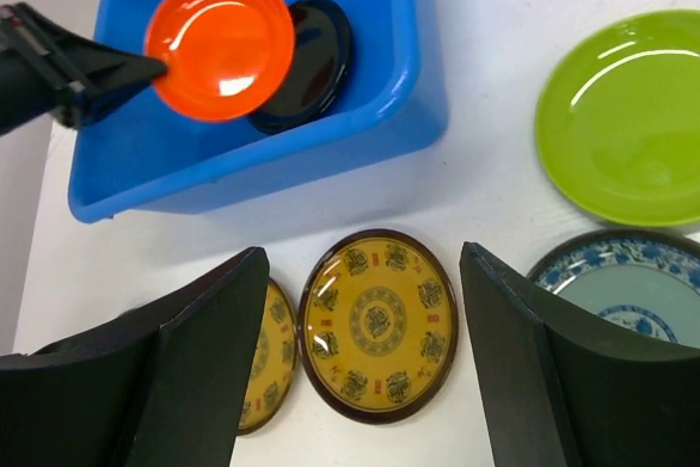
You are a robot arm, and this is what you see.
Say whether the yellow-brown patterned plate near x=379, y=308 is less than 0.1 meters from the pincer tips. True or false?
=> false
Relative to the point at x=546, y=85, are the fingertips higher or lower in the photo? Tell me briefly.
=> The fingertips are lower in the photo.
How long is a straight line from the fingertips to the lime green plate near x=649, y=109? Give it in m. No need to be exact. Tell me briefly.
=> I estimate 0.26 meters.
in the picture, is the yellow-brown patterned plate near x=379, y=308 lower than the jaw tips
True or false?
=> True.
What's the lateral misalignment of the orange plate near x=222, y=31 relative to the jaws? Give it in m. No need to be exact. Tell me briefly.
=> Maybe 0.15 meters to the left.
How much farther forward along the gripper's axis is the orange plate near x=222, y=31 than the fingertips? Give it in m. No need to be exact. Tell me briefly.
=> 0.33 meters.
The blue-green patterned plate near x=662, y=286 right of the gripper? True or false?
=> true
